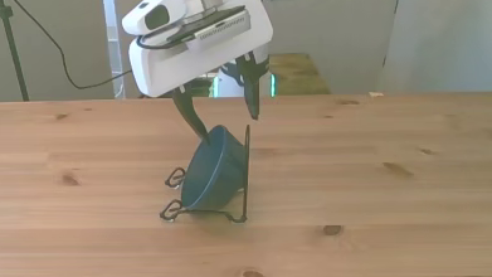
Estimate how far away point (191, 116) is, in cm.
67.0
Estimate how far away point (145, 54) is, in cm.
61.2
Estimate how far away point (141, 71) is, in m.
0.617
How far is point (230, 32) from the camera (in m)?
0.656
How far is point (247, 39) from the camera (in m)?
0.667
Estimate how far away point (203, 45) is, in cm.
64.5
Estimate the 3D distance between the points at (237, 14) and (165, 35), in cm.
11.0
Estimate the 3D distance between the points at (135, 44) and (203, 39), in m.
0.091
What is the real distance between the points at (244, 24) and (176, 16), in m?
0.108
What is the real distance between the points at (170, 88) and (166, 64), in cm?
3.4
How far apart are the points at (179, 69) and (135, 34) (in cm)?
7.4
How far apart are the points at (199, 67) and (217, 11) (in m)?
0.074
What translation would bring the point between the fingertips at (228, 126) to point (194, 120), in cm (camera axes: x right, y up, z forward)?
-5.0, 0.8, -3.5
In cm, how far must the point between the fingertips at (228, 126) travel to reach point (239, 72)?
7.8
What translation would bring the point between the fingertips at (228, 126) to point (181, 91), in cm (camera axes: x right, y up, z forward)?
-6.7, 4.6, -5.2
